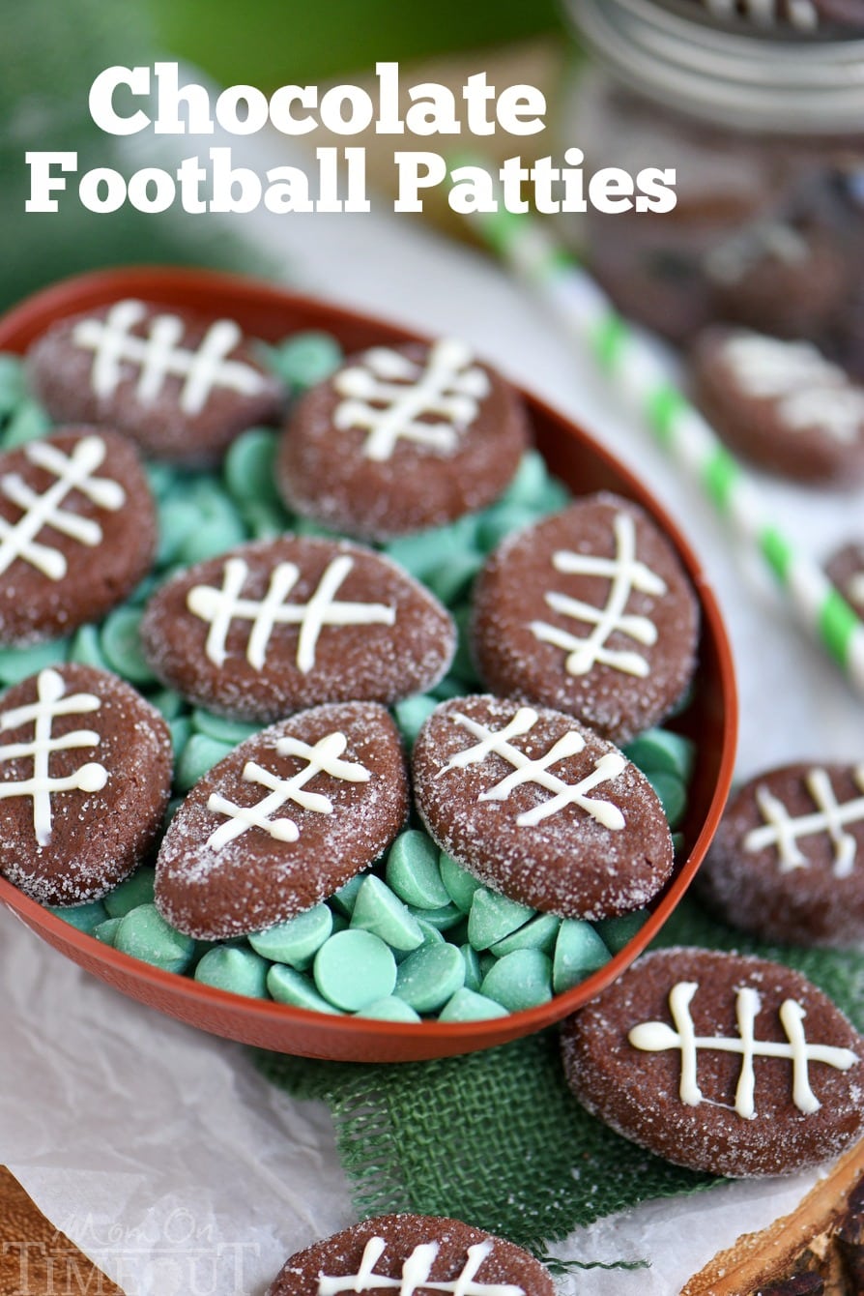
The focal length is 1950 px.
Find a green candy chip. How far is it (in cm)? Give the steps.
Location: (296, 937)
Opposite edges: (257, 953), (331, 922)
Span in the image = sqrt((331 - 257)^2 + (953 - 922)^2) = 80 px
True span: about 1.1 cm
Depth = focal length * true span / span in the image = 1950 * 1.1 / 80 = 26.8 cm
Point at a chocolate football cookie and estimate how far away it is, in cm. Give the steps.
Location: (297, 629)
Opposite edges: (141, 632), (452, 626)
Span in the image = sqrt((452 - 141)^2 + (632 - 626)^2) = 311 px
True span: about 4.5 cm
Depth = focal length * true span / span in the image = 1950 * 4.5 / 311 = 28.2 cm
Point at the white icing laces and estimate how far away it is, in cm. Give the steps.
Location: (280, 610)
Opposite edges: (189, 610), (394, 608)
Span in the image = sqrt((394 - 189)^2 + (610 - 608)^2) = 205 px
True span: about 3.0 cm
Depth = focal length * true span / span in the image = 1950 * 3.0 / 205 = 28.5 cm
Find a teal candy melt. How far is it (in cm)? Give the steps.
Location: (354, 969)
Opposite edges: (312, 972), (395, 967)
Span in the image = sqrt((395 - 312)^2 + (972 - 967)^2) = 83 px
True span: about 1.1 cm
Depth = focal length * true span / span in the image = 1950 * 1.1 / 83 = 25.8 cm
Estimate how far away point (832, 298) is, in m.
0.38
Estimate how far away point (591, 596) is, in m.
0.29
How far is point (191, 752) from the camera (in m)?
0.28
